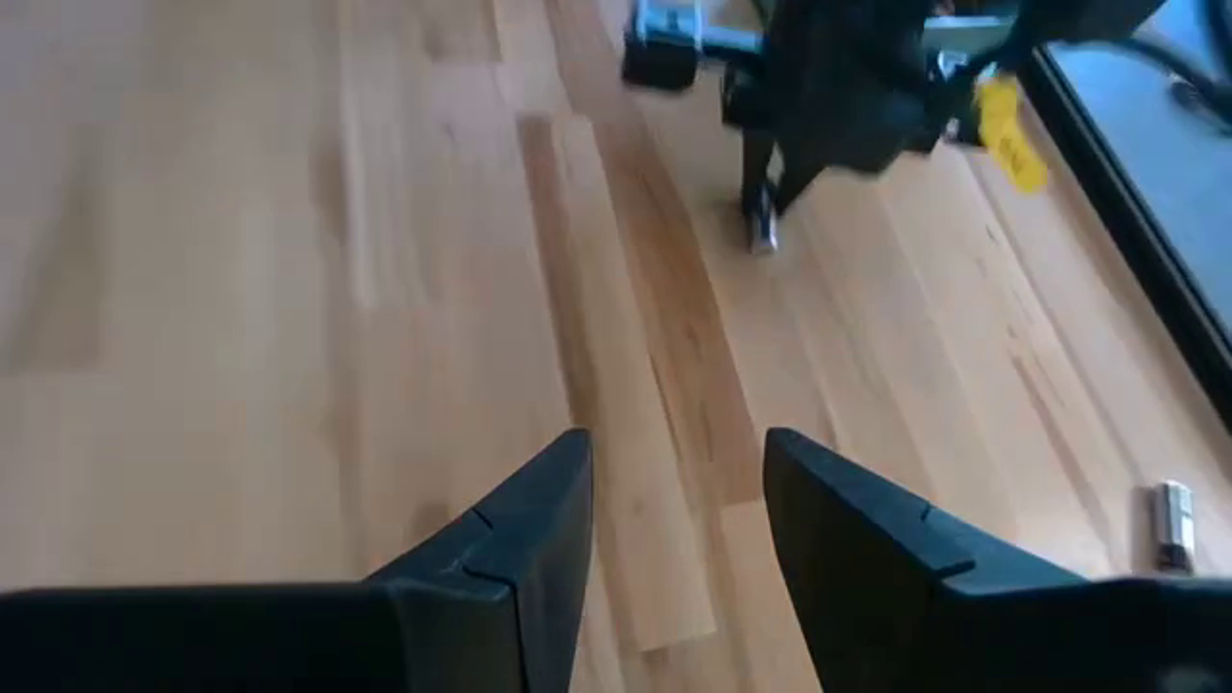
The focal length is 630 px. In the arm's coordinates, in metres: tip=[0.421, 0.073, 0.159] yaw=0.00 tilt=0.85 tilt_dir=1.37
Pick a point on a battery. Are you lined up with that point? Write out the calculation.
Battery: at (1169, 493)
Where the gripper would land, going straight down: (565, 571)
Gap right in the picture: about 0.335 m
Gap up in the picture: about 0.049 m
Picture right, in the arm's axes = (cos(yaw), sin(yaw)) = (cos(0.00), sin(0.00)) = (1.000, 0.000)
Picture up, in the arm's axes = (-sin(yaw), cos(yaw)) = (0.000, 1.000)
Move = gap right * picture right + gap up * picture up = 0.335 * (1.000, 0.000) + 0.049 * (0.000, 1.000) = (0.335, 0.049) m
Target = tip + move = (0.421, 0.073) + (0.335, 0.049) = (0.756, 0.122) m
Distance to move = sqrt(0.335^2 + 0.049^2) = 0.339 m
Lined up (within 0.02 m)? 0.339 >= 0.02, so no
